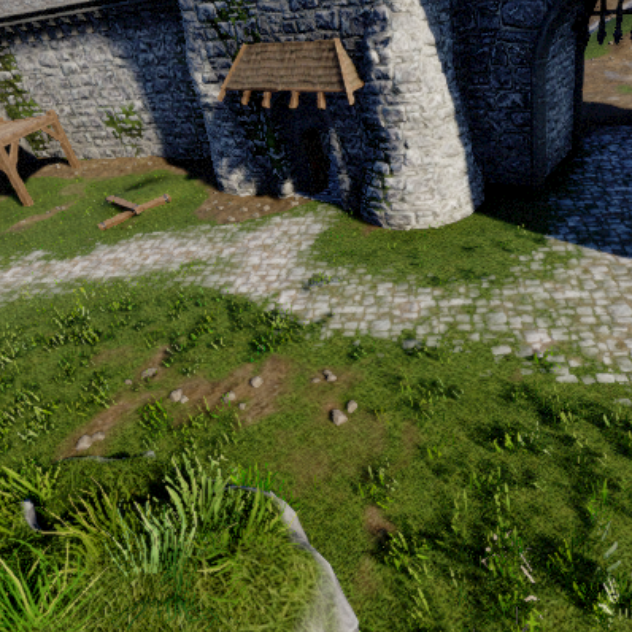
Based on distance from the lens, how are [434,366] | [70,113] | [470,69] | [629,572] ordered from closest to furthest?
[629,572], [434,366], [470,69], [70,113]

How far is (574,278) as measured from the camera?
40.1 ft

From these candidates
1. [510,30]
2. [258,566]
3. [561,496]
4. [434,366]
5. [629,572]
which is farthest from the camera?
[510,30]

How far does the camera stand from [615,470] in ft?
27.2

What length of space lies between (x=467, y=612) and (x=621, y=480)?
10.6 ft

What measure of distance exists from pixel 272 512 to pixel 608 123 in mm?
21800

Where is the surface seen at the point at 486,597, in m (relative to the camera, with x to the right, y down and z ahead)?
(2.43, 3.85, 7.47)

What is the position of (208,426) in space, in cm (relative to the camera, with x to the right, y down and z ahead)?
(-214, 219, 1134)

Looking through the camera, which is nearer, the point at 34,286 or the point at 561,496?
the point at 561,496

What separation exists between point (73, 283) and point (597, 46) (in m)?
32.4

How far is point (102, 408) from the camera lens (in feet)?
41.3

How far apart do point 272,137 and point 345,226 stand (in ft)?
15.5

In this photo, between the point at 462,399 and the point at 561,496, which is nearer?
the point at 561,496

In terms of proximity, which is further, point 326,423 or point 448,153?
point 448,153

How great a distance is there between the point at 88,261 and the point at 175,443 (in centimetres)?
1061

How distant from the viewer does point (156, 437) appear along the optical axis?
11247 millimetres

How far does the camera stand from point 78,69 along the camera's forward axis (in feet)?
82.0

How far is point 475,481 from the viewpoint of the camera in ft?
28.5

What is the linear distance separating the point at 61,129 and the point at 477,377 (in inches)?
980

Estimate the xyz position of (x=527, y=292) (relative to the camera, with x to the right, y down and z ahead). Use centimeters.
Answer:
(532, -60, 1220)

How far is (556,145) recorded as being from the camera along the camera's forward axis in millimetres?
16777

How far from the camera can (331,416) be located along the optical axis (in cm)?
1070

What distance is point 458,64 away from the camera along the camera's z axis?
1495 cm
